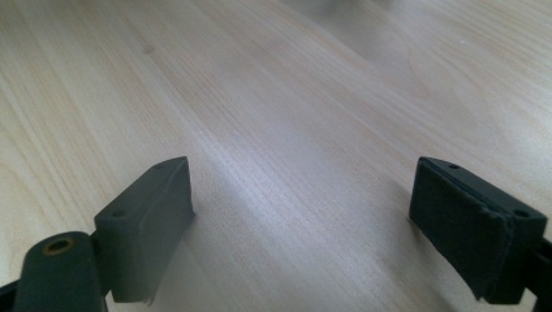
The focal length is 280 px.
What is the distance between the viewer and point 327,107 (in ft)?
0.413

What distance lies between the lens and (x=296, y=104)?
0.127 m

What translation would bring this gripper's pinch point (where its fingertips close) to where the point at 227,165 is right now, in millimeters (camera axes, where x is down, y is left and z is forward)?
(-3, 28, 1)

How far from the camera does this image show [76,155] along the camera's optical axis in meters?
0.117

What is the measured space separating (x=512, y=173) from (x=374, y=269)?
69mm

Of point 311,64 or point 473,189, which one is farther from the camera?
point 311,64

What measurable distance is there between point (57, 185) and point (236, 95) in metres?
0.080

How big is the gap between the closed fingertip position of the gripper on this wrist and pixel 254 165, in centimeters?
1.7

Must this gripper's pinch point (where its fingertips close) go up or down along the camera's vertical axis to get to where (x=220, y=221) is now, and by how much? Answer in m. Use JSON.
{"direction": "down", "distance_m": 0.017}

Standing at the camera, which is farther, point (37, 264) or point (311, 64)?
point (311, 64)

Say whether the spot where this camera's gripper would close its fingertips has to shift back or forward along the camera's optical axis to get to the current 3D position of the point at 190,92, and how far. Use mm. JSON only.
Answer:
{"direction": "forward", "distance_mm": 19}

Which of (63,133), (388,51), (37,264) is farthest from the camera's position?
(388,51)

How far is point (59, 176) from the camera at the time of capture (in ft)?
0.368

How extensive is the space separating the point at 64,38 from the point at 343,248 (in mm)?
176

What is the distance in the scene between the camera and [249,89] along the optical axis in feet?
0.433

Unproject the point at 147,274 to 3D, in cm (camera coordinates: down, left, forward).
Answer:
(2.7, 2.9, 6.4)

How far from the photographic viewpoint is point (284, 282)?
9.3 centimetres

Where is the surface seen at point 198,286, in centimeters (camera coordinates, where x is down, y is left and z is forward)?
(4.3, 2.5, 9.2)

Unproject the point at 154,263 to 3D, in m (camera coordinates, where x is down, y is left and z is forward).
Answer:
(0.026, 0.029, 0.067)

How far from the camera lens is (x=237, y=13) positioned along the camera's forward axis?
158 mm

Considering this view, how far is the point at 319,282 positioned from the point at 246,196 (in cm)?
3.9

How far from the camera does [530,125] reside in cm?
11.9

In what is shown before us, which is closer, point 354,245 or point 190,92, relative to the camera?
point 354,245

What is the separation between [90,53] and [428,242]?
17.7 centimetres

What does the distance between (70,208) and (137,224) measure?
0.219 ft

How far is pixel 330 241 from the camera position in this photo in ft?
0.323

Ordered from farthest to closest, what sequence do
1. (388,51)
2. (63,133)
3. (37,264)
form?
(388,51), (63,133), (37,264)
